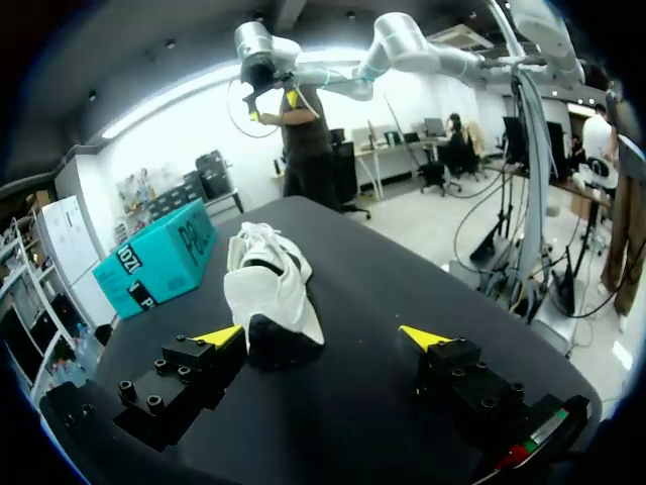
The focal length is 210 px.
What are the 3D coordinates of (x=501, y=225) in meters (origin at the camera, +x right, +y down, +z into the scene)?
(1.041, -0.131, 0.924)

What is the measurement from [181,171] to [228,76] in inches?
63.50

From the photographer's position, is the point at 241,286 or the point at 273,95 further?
the point at 273,95

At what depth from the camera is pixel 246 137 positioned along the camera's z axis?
2.709 m

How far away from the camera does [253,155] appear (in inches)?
111.89

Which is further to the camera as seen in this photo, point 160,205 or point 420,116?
point 420,116

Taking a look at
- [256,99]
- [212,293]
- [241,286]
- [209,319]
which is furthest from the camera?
[256,99]

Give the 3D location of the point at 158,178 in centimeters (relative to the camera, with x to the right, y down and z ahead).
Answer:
(-226.9, -96.3, 218.0)

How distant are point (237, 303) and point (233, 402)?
0.382 ft

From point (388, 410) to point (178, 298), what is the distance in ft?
1.506

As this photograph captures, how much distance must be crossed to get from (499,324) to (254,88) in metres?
0.649

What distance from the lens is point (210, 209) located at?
2898 millimetres

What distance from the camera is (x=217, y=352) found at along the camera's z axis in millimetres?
70

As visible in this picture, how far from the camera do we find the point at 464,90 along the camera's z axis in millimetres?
3162

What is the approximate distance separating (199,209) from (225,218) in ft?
8.749

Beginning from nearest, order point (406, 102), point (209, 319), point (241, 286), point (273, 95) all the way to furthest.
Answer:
1. point (241, 286)
2. point (209, 319)
3. point (273, 95)
4. point (406, 102)

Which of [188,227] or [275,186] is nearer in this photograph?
[188,227]

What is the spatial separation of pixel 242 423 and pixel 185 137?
11.365ft

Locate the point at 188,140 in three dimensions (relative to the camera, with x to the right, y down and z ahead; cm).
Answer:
(-199.4, -158.0, 239.0)

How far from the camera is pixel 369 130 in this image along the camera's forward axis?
323.0 centimetres

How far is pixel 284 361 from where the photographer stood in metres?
0.208

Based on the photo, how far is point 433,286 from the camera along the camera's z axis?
0.255 m

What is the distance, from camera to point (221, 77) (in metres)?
2.096
